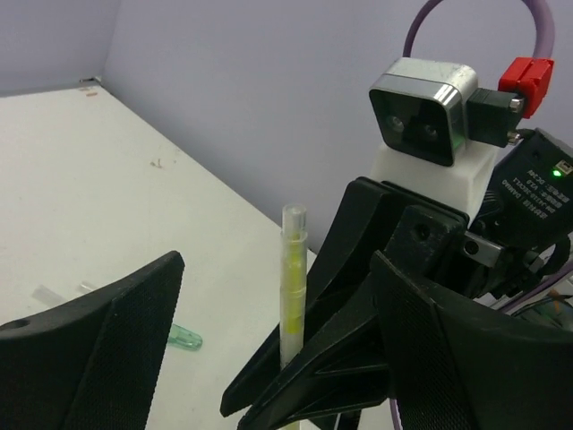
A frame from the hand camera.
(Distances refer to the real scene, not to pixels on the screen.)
[request] Tell me how far it is between point (312,272) and point (171,385).
[reply] Looks like 35.8 centimeters.
[request] What's the camera's distance to point (66,150)?
[reply] 61.4 centimeters, roughly.
[request] What distance separates point (102,103) from point (345,143)?
[reply] Around 53.8 centimeters, point to point.
[request] Estimate depth: point (345,143).
[reply] 71.8 centimeters.
[request] What distance is there between point (361,199) and point (21,107)?
[reply] roughly 72.0 centimeters
[request] What's the depth of point (171,385) in this frame?
[reply] Somewhere near 43.6 centimeters.
[request] Which one is closer up, point (102,103) or point (21,107)?
[reply] Point (21,107) is the nearer one.
[request] the depth at point (312,272)?
[reply] Around 17.6 centimeters.
